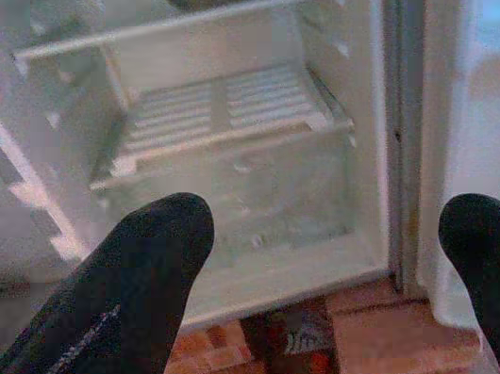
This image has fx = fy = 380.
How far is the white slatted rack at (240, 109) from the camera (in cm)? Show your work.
Actual span ≈ 29.5 cm
Endpoints: (121, 138), (317, 91)
Apparent span = √((317 − 121)² + (138 − 91)²) = 202 px
Distance from the camera = focal length × actual span / apparent span = 380 × 29.5 / 202 = 55.5 cm
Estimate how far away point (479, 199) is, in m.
0.097
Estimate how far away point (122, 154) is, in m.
0.516
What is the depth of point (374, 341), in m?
0.577
